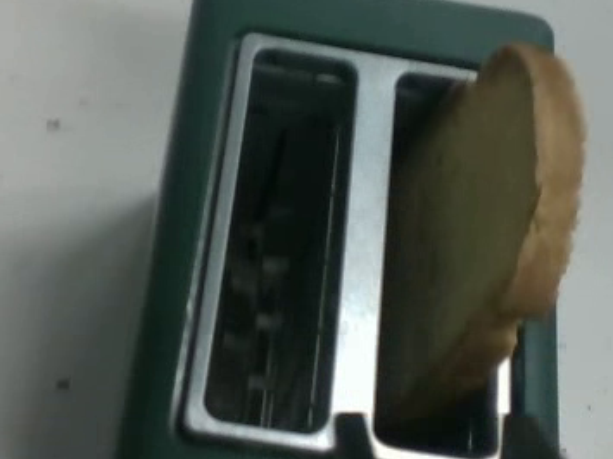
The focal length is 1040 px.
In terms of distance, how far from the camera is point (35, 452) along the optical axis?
17.03 inches

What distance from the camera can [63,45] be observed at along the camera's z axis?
1.754 ft

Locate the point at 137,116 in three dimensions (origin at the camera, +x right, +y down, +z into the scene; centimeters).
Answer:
(-8.5, -5.7, 52.3)

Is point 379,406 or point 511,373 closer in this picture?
point 511,373

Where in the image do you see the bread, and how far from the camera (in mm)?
(479, 235), 299 mm

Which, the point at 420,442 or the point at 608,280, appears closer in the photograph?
the point at 420,442

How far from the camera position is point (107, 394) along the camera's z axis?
451 mm

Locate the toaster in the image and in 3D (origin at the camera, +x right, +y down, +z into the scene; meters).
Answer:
(151, 385), at (-0.043, 0.043, 0.284)

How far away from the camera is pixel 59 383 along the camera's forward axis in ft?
1.473

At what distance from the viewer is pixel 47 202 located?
490mm

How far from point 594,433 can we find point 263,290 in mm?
186

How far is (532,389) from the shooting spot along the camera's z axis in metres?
0.304

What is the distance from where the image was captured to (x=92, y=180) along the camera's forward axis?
1.643 ft

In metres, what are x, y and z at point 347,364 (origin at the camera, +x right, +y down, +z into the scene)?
(0.012, 0.039, 0.297)

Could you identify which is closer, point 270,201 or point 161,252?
point 161,252

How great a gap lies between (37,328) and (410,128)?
19.7 centimetres

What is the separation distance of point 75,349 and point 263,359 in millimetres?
115

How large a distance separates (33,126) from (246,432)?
27.7 centimetres

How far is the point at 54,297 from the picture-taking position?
468 mm
